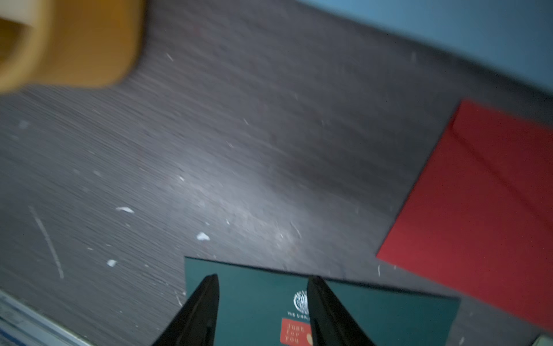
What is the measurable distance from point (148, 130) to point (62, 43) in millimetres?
65

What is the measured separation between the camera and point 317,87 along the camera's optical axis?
12.4 cm

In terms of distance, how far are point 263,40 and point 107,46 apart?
3.67 inches

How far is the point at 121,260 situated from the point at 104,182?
0.073 meters

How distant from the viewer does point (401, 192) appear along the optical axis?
0.425 feet

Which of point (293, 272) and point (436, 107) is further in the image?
point (293, 272)

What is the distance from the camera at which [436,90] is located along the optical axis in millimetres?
114

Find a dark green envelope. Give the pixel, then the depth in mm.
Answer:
(388,315), 151 mm

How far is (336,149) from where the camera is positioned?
131mm

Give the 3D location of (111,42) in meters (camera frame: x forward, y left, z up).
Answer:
(0.116, 0.094, 0.073)

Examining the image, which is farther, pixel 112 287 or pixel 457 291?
pixel 112 287

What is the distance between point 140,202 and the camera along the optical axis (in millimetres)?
168

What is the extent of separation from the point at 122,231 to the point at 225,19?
187 mm

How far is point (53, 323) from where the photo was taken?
22.7cm

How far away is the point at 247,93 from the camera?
0.434 ft

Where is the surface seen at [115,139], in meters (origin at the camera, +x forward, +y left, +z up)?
(0.158, 0.125, 0.026)

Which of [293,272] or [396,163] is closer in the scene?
[396,163]

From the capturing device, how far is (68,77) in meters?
0.110
